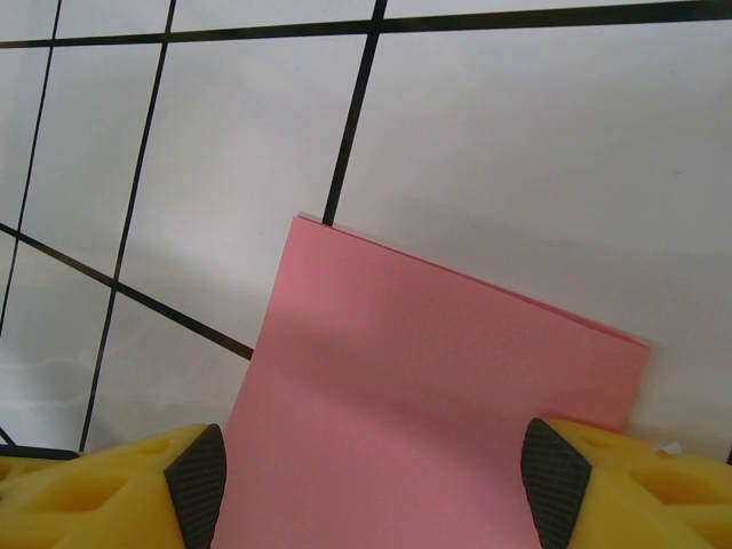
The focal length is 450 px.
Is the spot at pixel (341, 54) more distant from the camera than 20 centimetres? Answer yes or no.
No.

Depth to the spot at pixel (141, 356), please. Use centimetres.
17.1 centimetres.

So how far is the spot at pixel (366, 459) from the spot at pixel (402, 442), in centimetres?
1.2 centimetres.

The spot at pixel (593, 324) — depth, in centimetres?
9.0 centimetres.

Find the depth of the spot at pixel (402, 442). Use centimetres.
11.0 centimetres.

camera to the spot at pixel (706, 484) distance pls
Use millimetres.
64 millimetres.

